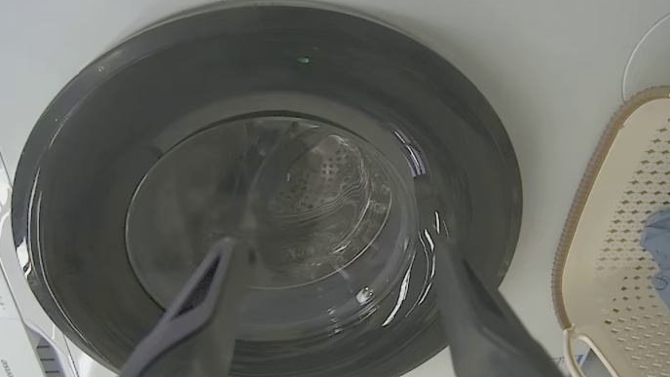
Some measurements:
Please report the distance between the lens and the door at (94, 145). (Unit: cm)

It's 37.2 cm away.

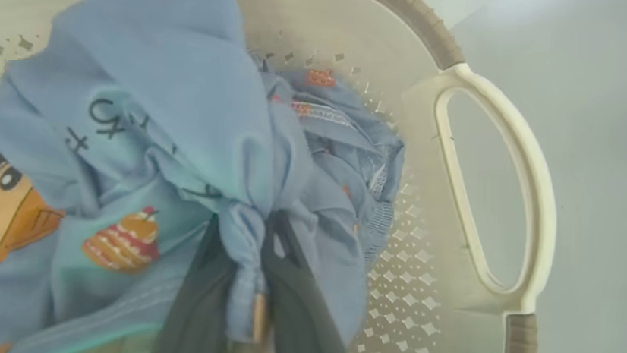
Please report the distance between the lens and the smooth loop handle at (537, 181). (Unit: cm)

It's 16.9 cm away.

